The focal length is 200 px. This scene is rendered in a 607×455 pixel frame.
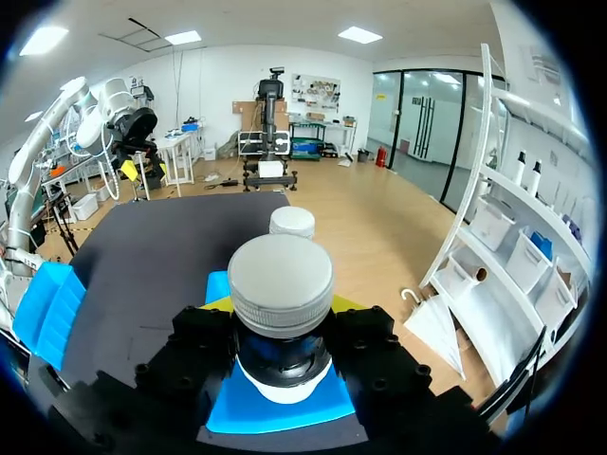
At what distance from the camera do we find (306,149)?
386.3 cm

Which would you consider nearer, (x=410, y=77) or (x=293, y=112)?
(x=410, y=77)

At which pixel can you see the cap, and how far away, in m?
[281, 279], 0.071 m

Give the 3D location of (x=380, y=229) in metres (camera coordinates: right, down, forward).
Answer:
(0.916, 0.085, 1.941)

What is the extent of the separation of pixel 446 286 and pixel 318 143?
357.4cm

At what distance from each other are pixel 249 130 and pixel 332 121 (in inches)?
74.81

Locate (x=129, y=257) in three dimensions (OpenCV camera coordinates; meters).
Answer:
(-0.391, 0.086, 0.359)

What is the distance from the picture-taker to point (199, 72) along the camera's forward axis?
286.3cm

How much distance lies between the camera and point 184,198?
62.2 cm

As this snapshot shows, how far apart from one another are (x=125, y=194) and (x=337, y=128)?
437.2 cm

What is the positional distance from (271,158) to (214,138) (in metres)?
2.000

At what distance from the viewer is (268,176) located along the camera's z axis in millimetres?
2449

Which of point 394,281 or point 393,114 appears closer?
point 394,281

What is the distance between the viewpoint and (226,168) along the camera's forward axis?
3.166 metres

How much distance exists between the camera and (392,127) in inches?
138.91

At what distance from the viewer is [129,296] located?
0.279 m

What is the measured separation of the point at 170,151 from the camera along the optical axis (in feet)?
8.365

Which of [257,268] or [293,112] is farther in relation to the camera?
[293,112]
